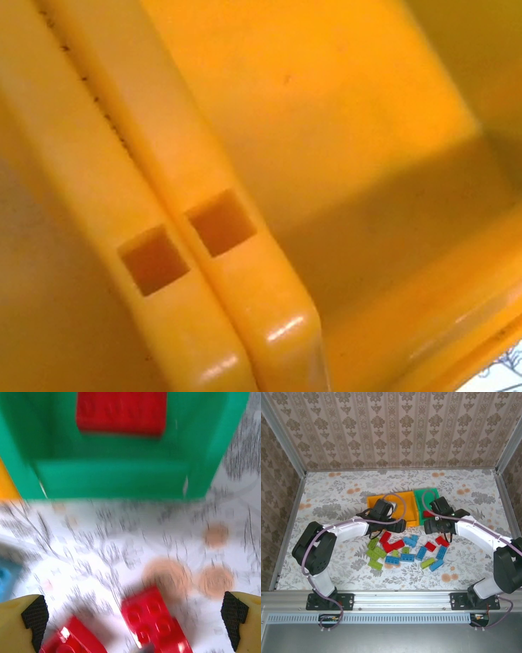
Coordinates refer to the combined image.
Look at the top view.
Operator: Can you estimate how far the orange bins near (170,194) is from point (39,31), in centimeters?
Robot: about 2.6 cm
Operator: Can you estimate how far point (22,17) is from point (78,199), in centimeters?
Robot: about 2.4 cm
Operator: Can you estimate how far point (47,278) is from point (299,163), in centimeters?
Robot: about 7.3 cm
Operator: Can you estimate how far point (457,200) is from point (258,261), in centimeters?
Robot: about 11.3 cm
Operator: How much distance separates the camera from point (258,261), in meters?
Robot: about 0.071 m
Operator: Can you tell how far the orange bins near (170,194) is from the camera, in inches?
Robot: about 2.8 in
